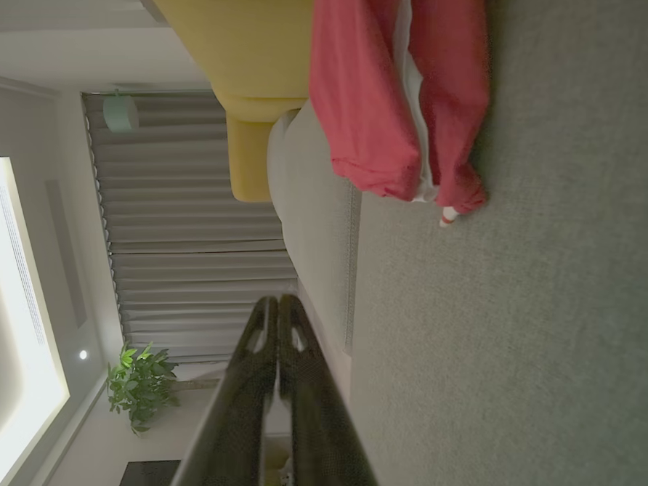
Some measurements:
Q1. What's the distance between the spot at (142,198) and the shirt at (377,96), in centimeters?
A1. 380.2

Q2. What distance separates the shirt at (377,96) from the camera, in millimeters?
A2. 190

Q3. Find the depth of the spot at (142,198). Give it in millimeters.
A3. 3481

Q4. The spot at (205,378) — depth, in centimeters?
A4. 357.0

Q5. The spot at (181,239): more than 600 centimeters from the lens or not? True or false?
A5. False.

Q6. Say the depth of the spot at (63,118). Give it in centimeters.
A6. 313.0

